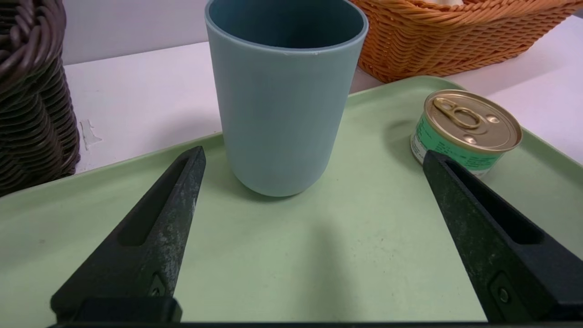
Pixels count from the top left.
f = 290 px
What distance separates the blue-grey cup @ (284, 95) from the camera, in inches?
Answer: 4.7 inches.
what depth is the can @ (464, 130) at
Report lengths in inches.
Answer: 7.8 inches.
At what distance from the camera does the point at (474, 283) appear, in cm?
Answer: 8.8 centimeters.
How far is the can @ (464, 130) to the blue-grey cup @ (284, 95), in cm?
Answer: 14.3 centimeters.
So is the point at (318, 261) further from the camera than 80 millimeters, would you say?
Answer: Yes.
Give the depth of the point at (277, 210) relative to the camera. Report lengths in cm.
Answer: 18.8 centimeters.
